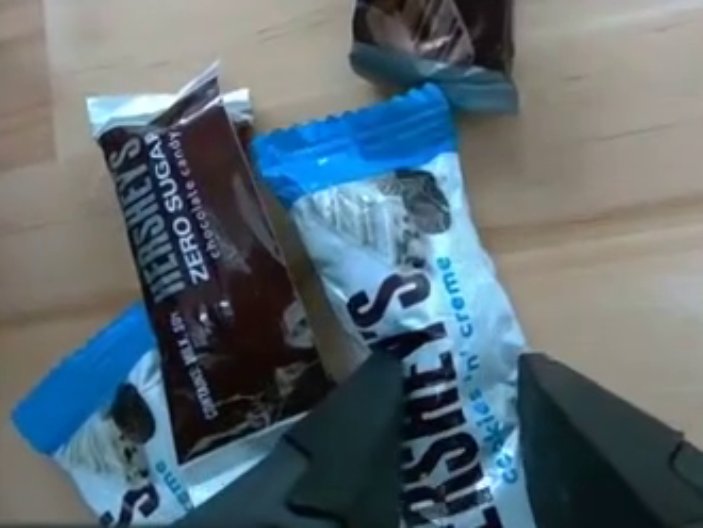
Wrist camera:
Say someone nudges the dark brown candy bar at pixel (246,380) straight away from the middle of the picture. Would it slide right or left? Left
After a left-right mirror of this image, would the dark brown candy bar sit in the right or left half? Right
